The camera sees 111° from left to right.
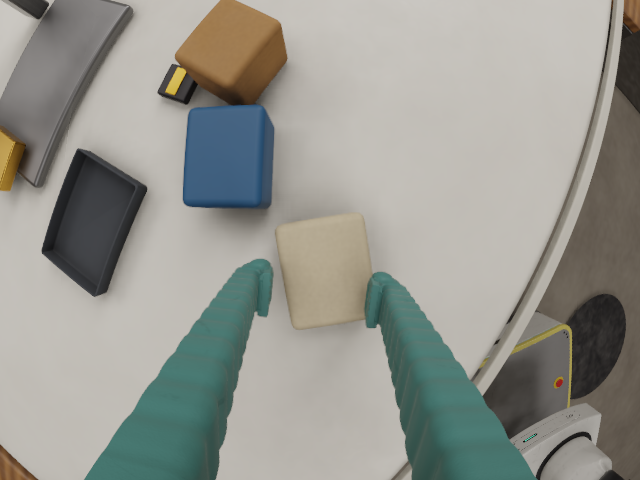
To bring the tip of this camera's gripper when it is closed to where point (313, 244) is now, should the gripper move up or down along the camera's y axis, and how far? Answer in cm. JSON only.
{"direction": "up", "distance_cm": 4.3}

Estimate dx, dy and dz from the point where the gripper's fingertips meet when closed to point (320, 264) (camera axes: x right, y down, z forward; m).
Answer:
(0.001, -0.024, 0.021)

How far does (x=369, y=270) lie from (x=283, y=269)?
85mm

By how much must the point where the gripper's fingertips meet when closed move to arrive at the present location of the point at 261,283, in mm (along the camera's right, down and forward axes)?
(-47, -13, -36)

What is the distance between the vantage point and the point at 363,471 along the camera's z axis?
405 millimetres

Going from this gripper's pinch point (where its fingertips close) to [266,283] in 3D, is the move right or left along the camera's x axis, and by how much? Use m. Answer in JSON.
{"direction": "left", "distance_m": 0.043}

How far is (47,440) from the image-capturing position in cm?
40.6

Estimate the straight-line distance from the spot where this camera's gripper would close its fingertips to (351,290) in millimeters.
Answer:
39

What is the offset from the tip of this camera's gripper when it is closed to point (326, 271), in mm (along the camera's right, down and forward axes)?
(7, -17, 22)

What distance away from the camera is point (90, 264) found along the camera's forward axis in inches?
14.84

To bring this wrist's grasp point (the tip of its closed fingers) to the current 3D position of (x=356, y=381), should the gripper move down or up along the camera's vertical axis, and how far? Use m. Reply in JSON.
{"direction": "down", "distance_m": 0.132}

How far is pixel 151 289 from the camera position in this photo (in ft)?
1.255

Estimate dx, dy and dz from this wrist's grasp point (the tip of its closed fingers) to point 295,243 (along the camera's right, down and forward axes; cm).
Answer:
(-2.3, -4.4, 1.9)

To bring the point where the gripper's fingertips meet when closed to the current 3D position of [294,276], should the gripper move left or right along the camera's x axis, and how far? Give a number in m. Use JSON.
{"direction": "left", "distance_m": 0.024}

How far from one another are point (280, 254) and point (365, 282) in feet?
0.288

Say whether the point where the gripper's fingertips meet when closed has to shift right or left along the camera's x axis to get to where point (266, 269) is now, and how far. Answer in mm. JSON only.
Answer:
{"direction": "left", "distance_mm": 45}

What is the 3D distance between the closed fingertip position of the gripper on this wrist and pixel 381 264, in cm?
11.1

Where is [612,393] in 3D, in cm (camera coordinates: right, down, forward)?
(166.9, 87.6, 121.5)

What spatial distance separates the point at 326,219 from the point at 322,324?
105 mm

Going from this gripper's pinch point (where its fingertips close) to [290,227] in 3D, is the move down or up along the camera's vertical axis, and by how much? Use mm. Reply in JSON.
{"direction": "up", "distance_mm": 60}
